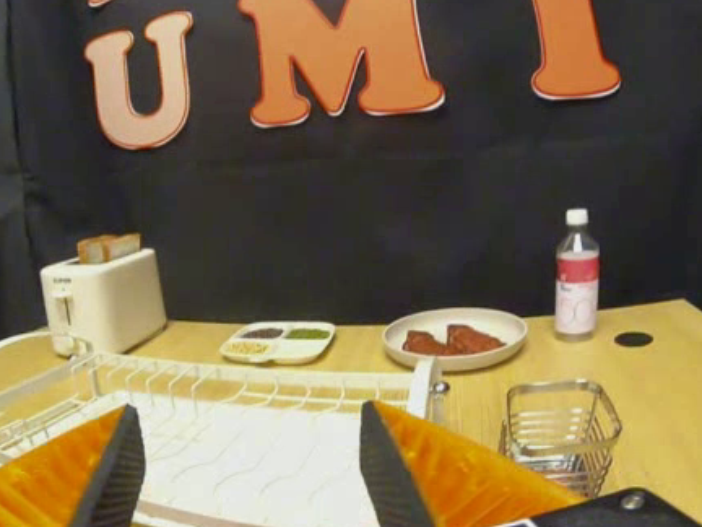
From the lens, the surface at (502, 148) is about eighty-one centimetres away.
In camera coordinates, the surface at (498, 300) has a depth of eighty-five centimetres.
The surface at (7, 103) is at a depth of one hundred centimetres.
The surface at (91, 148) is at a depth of one hundred centimetres.
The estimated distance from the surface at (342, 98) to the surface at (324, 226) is twenty-five centimetres.
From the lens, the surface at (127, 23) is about ninety-two centimetres away.
